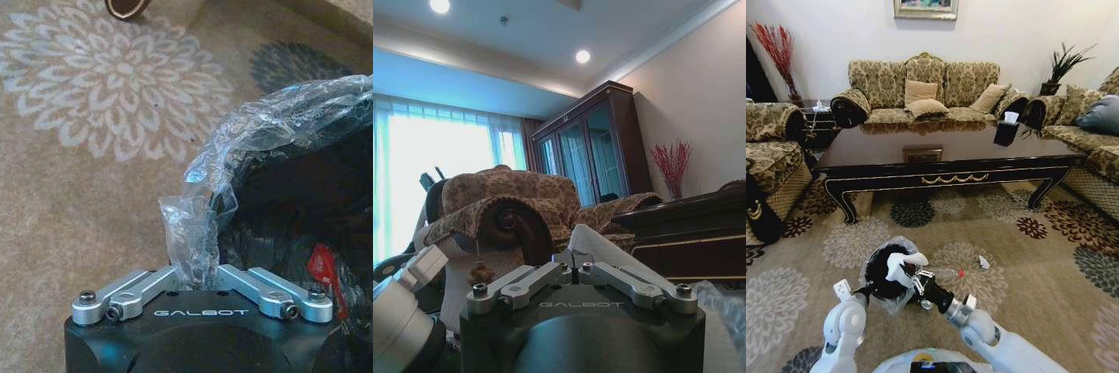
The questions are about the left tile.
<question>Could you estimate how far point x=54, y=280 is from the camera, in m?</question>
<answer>0.413 m</answer>
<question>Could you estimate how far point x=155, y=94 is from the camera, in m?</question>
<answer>0.644 m</answer>
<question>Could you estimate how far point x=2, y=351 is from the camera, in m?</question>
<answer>0.358 m</answer>
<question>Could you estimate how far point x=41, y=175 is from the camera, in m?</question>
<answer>0.478 m</answer>
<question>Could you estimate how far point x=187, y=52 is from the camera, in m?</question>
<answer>0.744 m</answer>
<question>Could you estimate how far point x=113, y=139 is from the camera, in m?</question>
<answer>0.555 m</answer>
